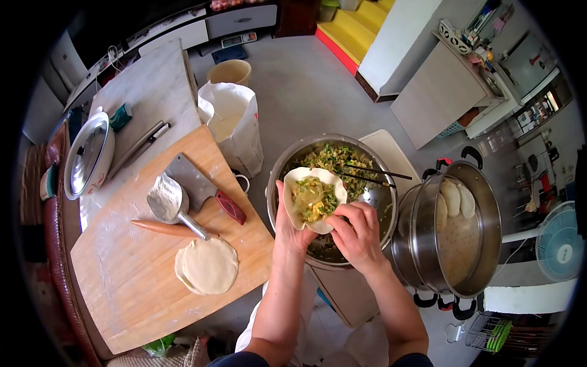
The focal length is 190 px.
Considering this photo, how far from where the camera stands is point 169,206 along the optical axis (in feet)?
1.397

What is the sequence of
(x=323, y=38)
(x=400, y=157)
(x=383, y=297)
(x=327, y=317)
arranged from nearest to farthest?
(x=383, y=297)
(x=400, y=157)
(x=327, y=317)
(x=323, y=38)

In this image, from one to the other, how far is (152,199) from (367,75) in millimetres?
1458

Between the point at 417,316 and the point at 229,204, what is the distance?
50.2cm

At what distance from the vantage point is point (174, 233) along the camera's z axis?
0.391 meters

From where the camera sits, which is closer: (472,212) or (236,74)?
(472,212)

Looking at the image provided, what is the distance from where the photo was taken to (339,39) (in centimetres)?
128.4

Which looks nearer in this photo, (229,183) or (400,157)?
(229,183)

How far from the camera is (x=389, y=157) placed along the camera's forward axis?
0.584 meters

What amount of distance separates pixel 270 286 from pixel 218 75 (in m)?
1.073

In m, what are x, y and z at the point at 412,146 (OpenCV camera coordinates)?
(0.802, -0.331, 1.195)

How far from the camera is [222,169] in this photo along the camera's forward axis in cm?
48.3

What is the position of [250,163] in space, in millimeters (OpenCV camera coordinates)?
(-240, -129, 818)

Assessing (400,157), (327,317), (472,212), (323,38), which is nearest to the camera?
(472,212)

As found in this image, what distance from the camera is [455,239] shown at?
0.377 meters

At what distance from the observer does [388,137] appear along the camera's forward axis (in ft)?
2.056

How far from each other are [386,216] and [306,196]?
0.850ft

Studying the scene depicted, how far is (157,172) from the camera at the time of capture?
445 mm

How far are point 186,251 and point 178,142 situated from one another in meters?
0.341

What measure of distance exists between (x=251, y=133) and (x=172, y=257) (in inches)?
19.89

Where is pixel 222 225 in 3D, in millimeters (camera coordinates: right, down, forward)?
(-204, 85, 437)

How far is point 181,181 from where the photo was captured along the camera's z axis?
0.449m

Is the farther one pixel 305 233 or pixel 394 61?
pixel 394 61
